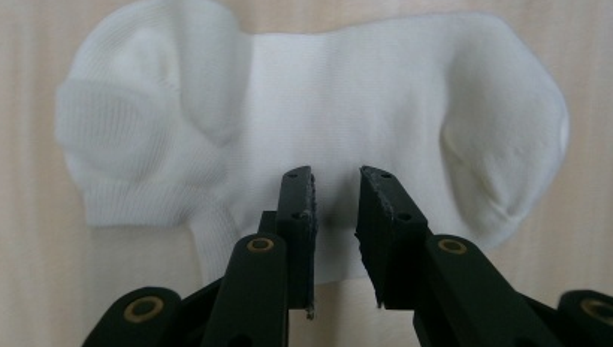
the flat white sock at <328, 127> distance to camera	112 millimetres
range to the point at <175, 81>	108 millimetres
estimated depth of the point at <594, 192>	120 millimetres
